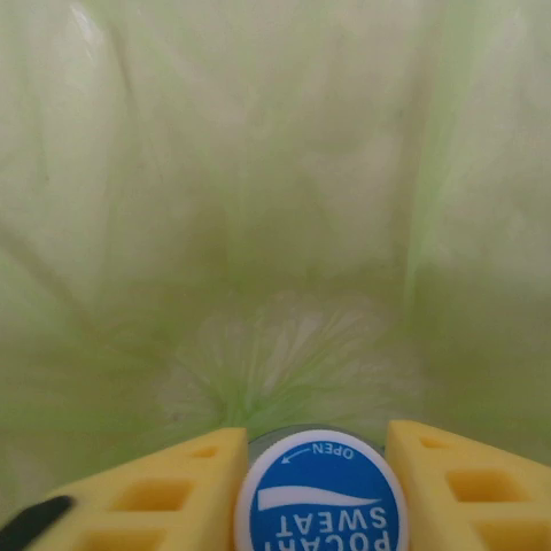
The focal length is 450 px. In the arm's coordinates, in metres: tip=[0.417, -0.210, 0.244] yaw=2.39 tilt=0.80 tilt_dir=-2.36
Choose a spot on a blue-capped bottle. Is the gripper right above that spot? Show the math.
Blue-capped bottle: at (319, 495)
Going straight down, the gripper lands at: (317, 445)
Error right in the image: about 0.000 m
Error up in the image: about -0.008 m
Image right, in the arm's axes = (cos(yaw), sin(yaw)) = (cos(2.39), sin(2.39)) = (-0.731, 0.683)
Image up, in the arm's axes = (-sin(yaw), cos(yaw)) = (-0.683, -0.731)
Move = error right * image right + error up * image up = 0.000 * (-0.731, 0.683) + (-0.008) * (-0.683, -0.731) = (0.005, 0.006) m
Target = tip + move = (0.417, -0.210) + (0.005, 0.006) = (0.422, -0.204) m
Length of the move = sqrt(0.005^2 + 0.006^2) = 0.008 m
Lined up (within 0.02 m)? 0.008 < 0.02, so yes
